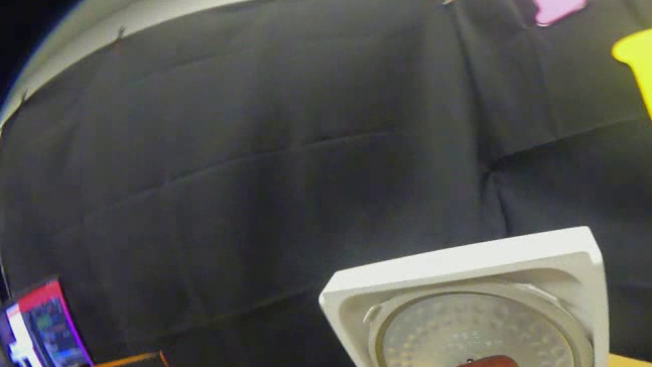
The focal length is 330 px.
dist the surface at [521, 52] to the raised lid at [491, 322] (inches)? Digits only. 30.2
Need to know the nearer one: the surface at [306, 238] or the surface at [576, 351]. surface at [576, 351]
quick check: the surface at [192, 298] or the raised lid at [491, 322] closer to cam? raised lid at [491, 322]
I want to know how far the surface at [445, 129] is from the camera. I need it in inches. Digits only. 33.5
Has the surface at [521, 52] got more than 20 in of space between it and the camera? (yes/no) yes
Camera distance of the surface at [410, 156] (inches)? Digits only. 38.2
